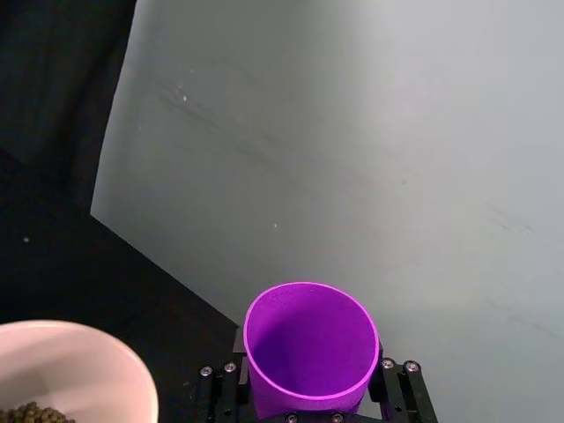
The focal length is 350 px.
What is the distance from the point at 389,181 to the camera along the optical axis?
653mm

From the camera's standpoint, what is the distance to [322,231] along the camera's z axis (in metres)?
0.711

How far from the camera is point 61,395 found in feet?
0.828

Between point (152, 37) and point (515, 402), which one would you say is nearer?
point (515, 402)

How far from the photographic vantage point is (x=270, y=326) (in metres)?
0.162

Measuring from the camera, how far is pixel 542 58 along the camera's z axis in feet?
1.801

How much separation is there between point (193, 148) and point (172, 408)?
22.84 inches

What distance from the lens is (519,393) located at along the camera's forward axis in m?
0.626

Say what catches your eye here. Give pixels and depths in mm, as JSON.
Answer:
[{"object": "cup", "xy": [308, 348], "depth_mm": 166}, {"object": "bowl", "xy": [80, 371], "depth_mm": 250}]

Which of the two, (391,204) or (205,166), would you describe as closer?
(391,204)

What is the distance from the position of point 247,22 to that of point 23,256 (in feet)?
1.928

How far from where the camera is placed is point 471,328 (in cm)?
63.8

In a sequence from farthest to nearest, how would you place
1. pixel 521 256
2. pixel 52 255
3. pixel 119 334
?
pixel 521 256, pixel 52 255, pixel 119 334

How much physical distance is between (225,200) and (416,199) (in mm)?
399

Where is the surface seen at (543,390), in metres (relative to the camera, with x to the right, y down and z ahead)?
(0.465, 0.317, 0.612)

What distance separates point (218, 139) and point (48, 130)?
0.375m

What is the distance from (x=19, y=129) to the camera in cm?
74.3

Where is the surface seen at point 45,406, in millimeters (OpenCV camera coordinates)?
(-172, 142, 251)
